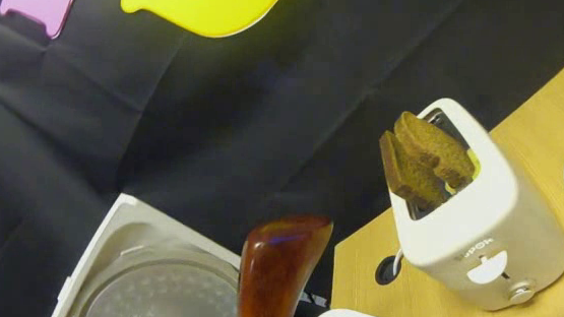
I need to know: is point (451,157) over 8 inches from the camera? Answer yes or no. Yes.
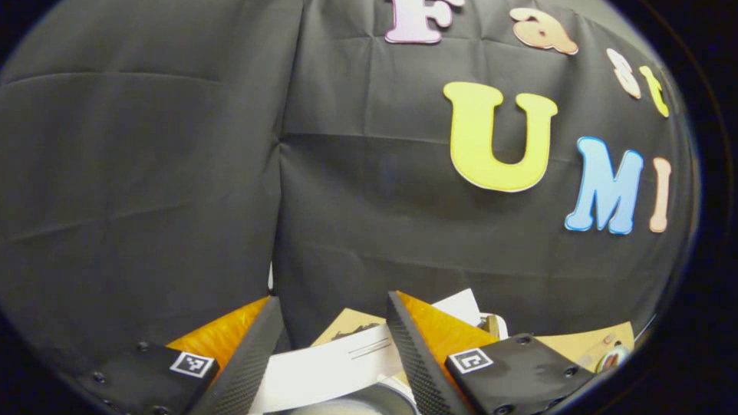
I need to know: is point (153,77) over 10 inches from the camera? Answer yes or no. Yes.
